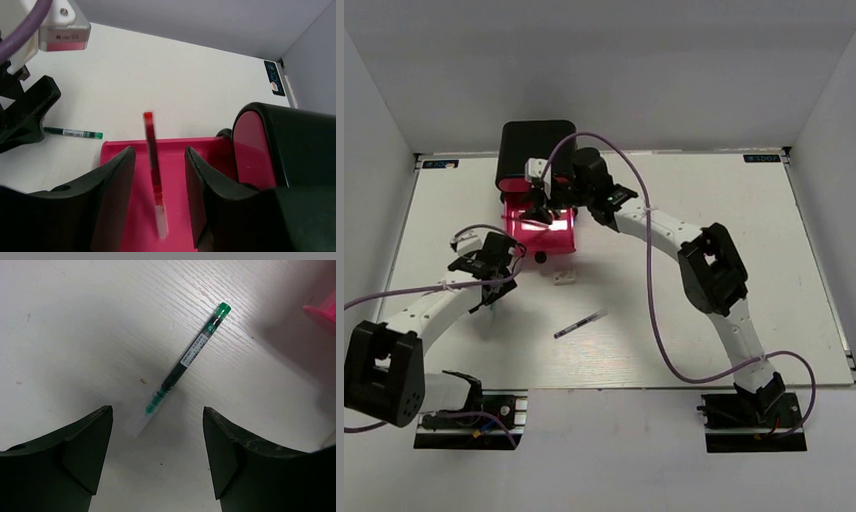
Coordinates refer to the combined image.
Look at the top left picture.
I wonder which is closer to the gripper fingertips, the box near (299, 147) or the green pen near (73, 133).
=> box
